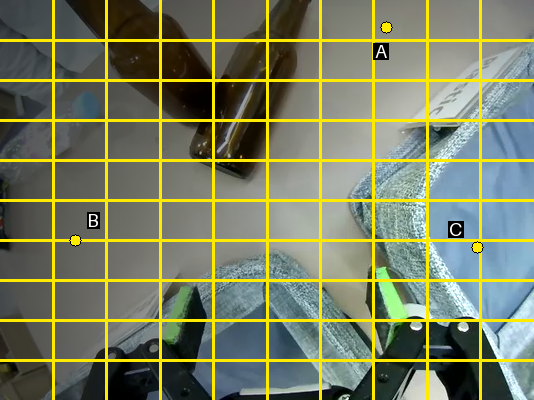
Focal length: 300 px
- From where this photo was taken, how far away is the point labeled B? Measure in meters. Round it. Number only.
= 0.29
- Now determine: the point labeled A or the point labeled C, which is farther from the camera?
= point labeled A
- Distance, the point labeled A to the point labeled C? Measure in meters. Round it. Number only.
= 0.23
